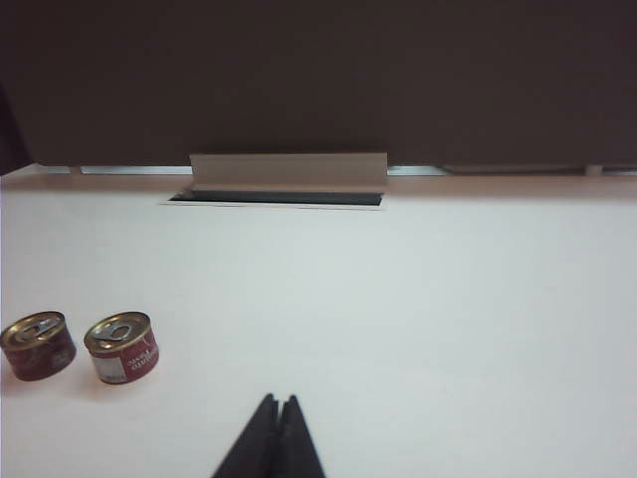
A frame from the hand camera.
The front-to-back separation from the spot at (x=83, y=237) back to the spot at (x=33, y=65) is 20 centimetres.
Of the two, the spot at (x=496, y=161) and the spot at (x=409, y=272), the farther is the spot at (x=496, y=161).
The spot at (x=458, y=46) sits 70 centimetres from the camera.
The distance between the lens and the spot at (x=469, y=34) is 68 centimetres.
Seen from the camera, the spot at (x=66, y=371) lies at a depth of 42 centimetres.
